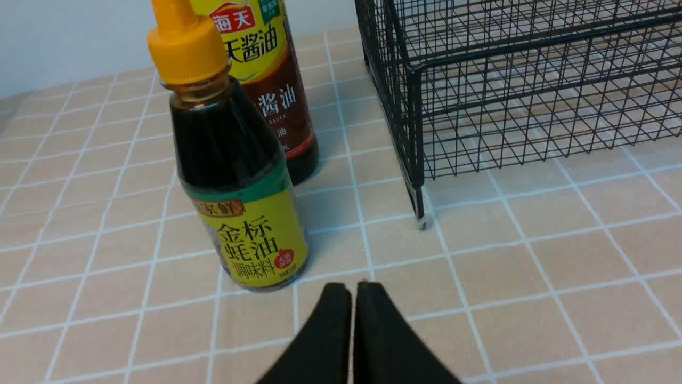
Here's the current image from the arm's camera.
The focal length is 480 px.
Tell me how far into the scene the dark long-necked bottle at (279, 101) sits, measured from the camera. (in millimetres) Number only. 315
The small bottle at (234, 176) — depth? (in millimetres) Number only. 234
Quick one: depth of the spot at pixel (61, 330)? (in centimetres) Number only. 30
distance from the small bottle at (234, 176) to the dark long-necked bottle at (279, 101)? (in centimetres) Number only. 10
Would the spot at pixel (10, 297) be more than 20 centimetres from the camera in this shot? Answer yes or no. yes
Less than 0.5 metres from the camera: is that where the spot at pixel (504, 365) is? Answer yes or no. yes
